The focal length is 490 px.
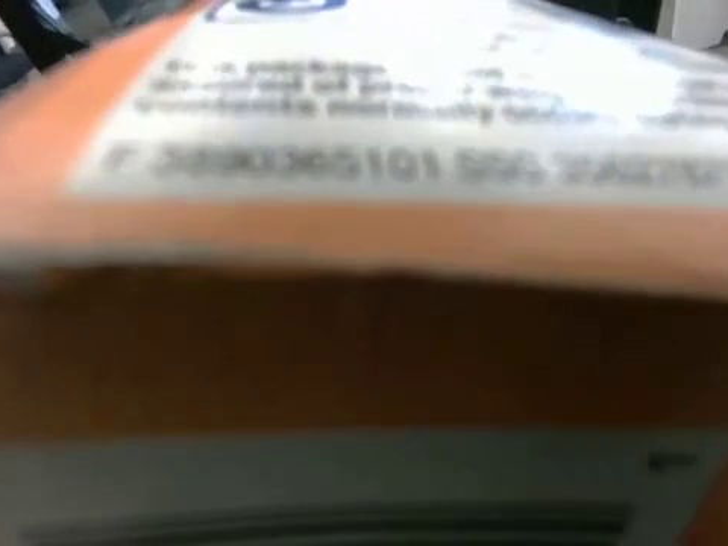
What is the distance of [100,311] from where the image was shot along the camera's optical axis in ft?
0.140

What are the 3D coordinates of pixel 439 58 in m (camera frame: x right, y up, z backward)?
(0.010, 0.030, -0.068)

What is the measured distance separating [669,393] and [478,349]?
20 mm

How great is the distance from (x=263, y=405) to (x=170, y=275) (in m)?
0.016

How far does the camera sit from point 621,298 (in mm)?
44

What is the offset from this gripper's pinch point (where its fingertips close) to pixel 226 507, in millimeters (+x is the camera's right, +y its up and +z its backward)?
(-28, -6, 56)

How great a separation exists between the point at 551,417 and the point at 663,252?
0.019 meters

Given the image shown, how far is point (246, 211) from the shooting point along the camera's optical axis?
0.046m

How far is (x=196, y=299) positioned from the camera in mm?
43

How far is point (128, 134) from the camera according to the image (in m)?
0.053

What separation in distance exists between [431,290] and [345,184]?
14 millimetres

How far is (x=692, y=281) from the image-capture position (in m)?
0.044

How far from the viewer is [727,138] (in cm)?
5.6

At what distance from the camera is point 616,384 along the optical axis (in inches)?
1.86

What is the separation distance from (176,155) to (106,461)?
0.032 meters

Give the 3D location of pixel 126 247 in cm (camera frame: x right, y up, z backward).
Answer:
(-2.0, 0.2, -4.2)

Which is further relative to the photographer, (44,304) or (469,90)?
(469,90)

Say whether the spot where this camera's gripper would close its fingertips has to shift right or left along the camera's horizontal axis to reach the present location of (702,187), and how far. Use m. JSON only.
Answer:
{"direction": "right", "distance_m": 0.023}

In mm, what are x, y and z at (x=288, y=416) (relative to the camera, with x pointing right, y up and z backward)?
(-7, -14, -49)

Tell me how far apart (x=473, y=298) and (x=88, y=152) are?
4.2 centimetres

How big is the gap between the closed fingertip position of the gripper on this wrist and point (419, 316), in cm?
6.6

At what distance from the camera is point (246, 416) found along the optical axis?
0.049 meters
